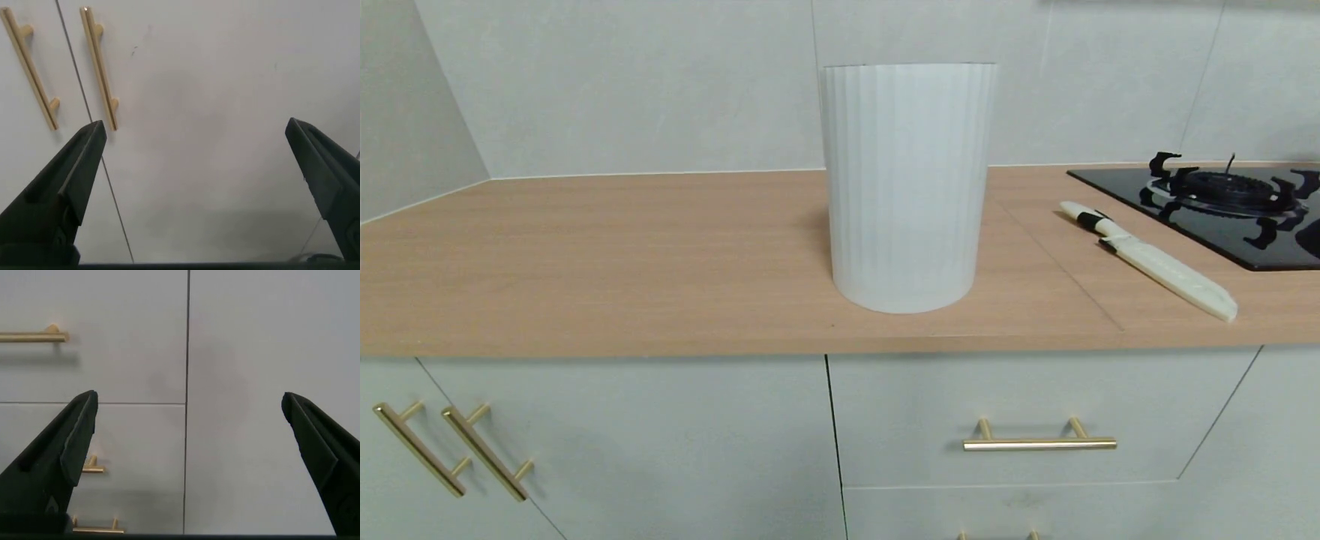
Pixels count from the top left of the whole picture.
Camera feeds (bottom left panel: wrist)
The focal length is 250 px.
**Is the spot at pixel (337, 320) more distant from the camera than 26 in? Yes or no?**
no

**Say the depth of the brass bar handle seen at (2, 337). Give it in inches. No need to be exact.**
9

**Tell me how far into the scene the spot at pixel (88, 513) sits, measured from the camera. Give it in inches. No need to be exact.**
21

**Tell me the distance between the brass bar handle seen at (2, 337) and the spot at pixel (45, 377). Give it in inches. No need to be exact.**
4

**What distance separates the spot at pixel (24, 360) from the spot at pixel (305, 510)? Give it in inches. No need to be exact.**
22

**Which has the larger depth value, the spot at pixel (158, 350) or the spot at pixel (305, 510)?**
spot at pixel (305, 510)

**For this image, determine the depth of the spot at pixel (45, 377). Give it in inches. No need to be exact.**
13

